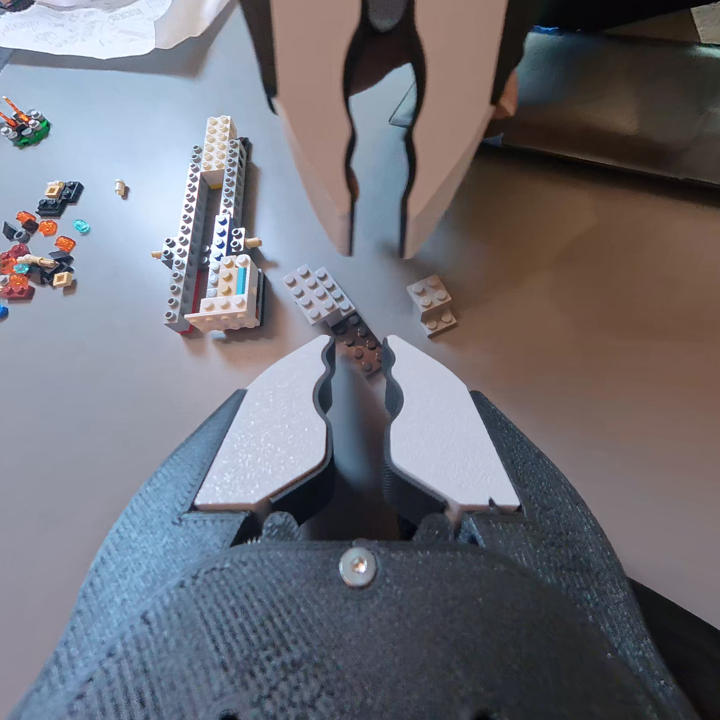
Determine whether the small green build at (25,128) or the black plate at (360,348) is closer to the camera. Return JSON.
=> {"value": "black plate"}
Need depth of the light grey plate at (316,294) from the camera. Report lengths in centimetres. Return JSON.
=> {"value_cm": 14.6}
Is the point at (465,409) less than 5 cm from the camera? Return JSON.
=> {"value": false}
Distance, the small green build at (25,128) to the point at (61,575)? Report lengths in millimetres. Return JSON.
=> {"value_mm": 322}
